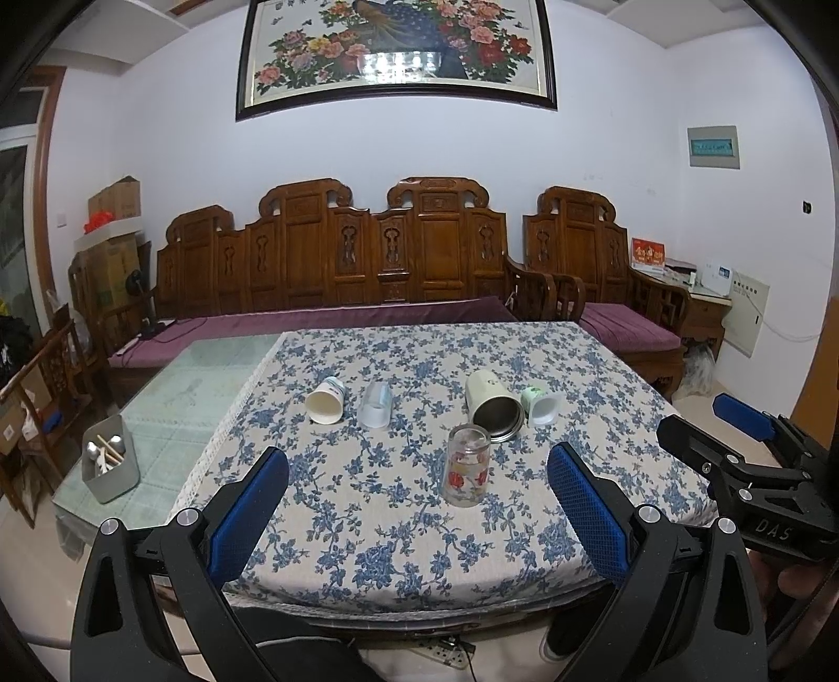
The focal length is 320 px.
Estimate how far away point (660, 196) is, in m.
1.483
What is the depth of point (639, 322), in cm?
130.1
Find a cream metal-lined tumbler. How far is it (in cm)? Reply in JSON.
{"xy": [492, 402], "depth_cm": 52.3}
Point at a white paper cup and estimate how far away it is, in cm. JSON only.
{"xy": [326, 401], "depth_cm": 56.3}
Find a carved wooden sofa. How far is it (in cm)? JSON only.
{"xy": [336, 273], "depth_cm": 158.3}
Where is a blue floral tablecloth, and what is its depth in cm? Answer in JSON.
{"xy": [399, 504], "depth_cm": 41.4}
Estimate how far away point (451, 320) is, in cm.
137.9
